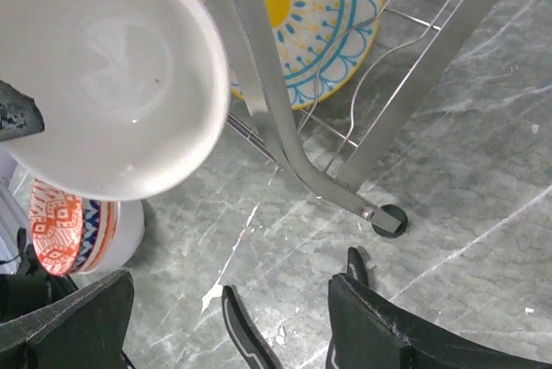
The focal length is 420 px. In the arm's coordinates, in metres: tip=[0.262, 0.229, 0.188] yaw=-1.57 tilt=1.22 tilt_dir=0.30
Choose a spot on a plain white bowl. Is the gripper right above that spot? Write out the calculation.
Plain white bowl: pixel (114, 58)
Where the gripper would land: (405, 306)
Error right in the image ≈ -0.067 m
Error up in the image ≈ 0.113 m
Image right, in the arm's axes = (cos(yaw), sin(yaw)) = (cos(-1.57), sin(-1.57)) = (0.001, -1.000)
Image up, in the arm's axes = (-sin(yaw), cos(yaw)) = (1.000, 0.001)
Move = error right × image right + error up × image up = -0.067 × (0.001, -1.000) + 0.113 × (1.000, 0.001) = (0.113, 0.067) m
Goal = tip + move = (0.262, 0.229) + (0.113, 0.067) = (0.375, 0.296) m
Distance to move = √(0.113² + 0.067²) = 0.131 m
Lined up (within 0.02 m)? 0.131 ≥ 0.02, so no
